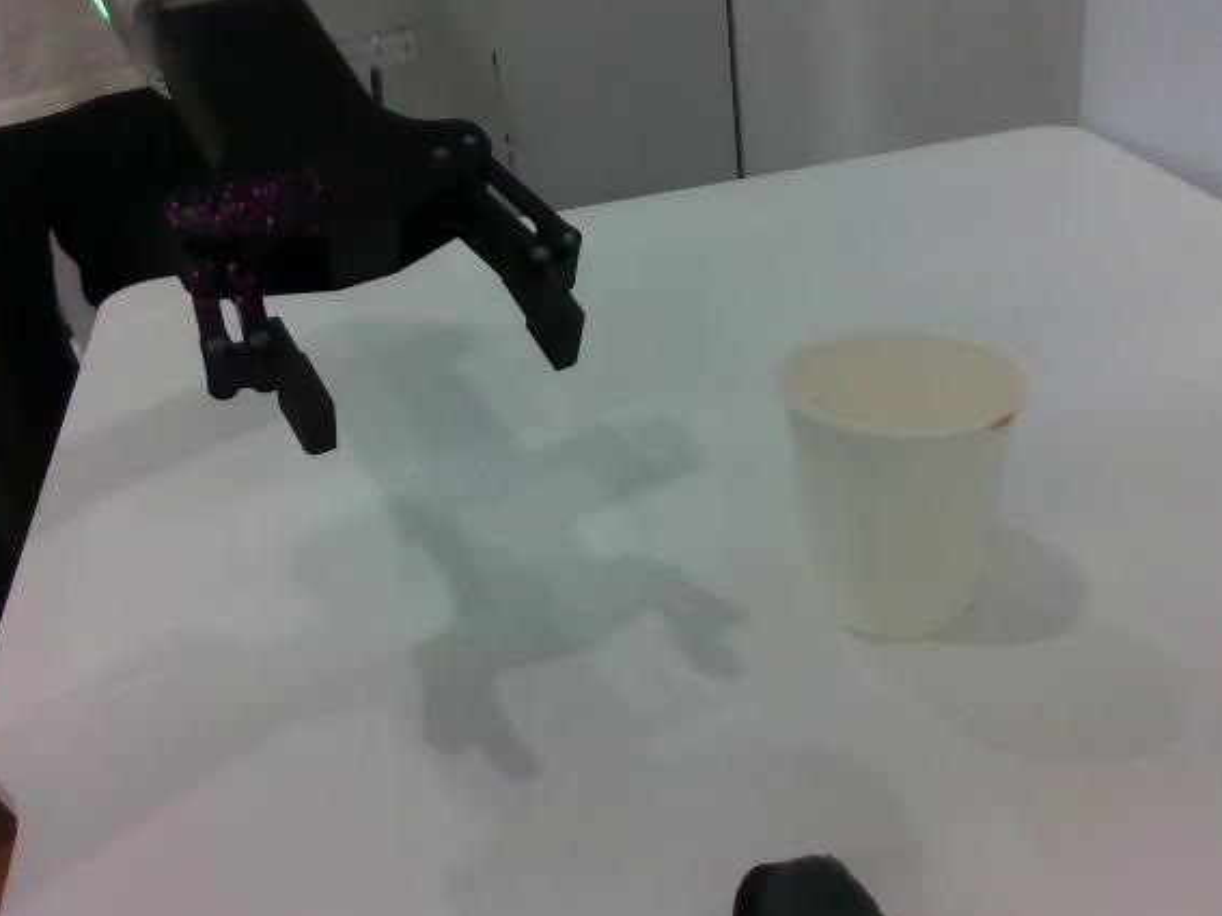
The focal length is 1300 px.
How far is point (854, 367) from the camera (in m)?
0.435
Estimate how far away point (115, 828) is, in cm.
38.4
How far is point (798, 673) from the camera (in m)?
0.419
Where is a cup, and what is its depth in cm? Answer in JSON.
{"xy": [901, 481], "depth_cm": 38.5}
